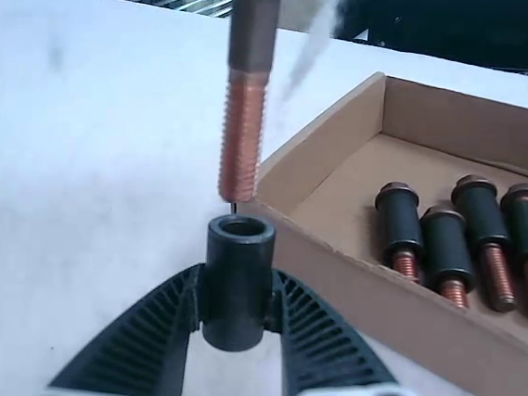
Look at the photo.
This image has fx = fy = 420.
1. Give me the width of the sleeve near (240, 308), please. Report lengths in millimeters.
The sleeve near (240, 308): about 21mm.
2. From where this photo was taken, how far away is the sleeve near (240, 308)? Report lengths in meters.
0.121m.
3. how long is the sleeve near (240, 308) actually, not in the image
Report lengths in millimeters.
I'd guess 41mm.
